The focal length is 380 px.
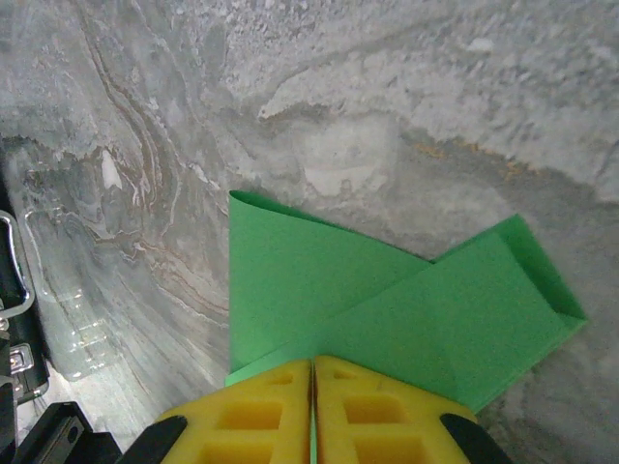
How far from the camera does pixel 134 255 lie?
16.8 centimetres

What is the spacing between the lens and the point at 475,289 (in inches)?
2.46

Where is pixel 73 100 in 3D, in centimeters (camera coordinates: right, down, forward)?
(-11.5, -6.4, 18.2)

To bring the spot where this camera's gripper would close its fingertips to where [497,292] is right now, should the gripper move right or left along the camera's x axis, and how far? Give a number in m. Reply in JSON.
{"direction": "right", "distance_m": 0.029}

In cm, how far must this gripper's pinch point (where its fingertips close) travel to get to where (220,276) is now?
4.6

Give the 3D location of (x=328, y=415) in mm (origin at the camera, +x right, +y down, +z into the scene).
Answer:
(3, 31, 64)

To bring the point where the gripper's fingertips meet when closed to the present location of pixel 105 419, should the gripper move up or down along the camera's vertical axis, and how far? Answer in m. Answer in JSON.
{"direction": "down", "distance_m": 0.104}

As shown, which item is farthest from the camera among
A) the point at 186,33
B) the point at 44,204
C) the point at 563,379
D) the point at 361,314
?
the point at 44,204

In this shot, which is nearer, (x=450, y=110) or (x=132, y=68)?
(x=450, y=110)

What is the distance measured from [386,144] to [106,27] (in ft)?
0.427

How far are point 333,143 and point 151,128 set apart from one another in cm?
8.3

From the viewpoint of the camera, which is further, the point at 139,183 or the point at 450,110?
the point at 139,183

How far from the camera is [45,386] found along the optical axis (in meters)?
0.401

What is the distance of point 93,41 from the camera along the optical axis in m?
0.152

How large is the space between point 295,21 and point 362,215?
0.043m

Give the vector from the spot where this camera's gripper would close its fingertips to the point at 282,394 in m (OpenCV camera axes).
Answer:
(-0.006, -0.005, -0.022)

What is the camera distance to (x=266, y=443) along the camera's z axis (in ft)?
0.190

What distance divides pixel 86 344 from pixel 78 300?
0.125ft

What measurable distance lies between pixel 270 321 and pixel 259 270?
0.048 ft

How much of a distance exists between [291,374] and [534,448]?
0.149ft

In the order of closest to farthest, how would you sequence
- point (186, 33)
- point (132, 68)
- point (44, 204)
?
point (186, 33), point (132, 68), point (44, 204)

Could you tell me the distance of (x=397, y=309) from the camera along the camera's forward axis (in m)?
0.074

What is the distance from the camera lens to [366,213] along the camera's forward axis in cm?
7.6

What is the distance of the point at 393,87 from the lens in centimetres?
6.6

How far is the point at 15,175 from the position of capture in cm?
32.5

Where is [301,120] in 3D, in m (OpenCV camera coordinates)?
(-0.002, -0.025, 0.083)

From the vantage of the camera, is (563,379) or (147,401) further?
(147,401)
